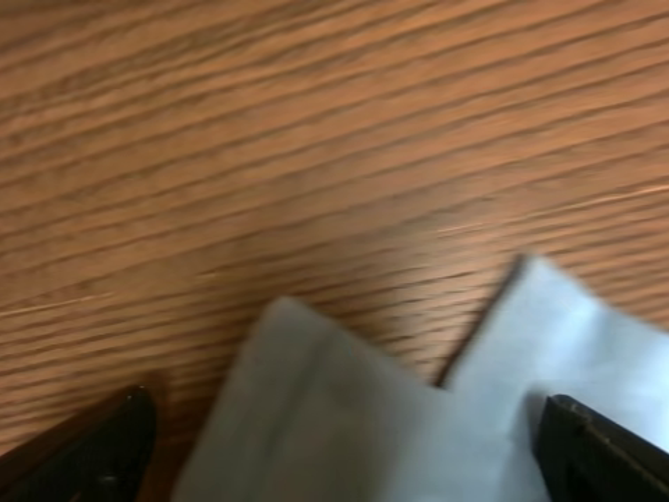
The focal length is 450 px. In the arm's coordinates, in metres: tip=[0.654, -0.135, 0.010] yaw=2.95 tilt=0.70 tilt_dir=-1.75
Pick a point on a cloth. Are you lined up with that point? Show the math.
Cloth: pixel (335, 430)
Where the gripper would land if lowered straight down: (346, 408)
Offset right in the image ≈ -0.002 m
Offset up in the image ≈ -0.004 m
Image right, in the arm's axes = (cos(yaw), sin(yaw)) = (cos(2.95), sin(2.95)) = (-0.982, 0.190)
Image up, in the arm's axes = (-sin(yaw), cos(yaw)) = (-0.190, -0.982)
Move = offset right × image right + offset up × image up = -0.002 × (-0.982, 0.190) + (-0.004) × (-0.190, -0.982) = (0.003, 0.004) m
New position = tip + move = (0.654, -0.135) + (0.003, 0.004) = (0.657, -0.131) m
Distance to move = √(0.003² + 0.004²) = 0.005 m
Lined up (within 0.02 m)? 0.005 < 0.02, so yes
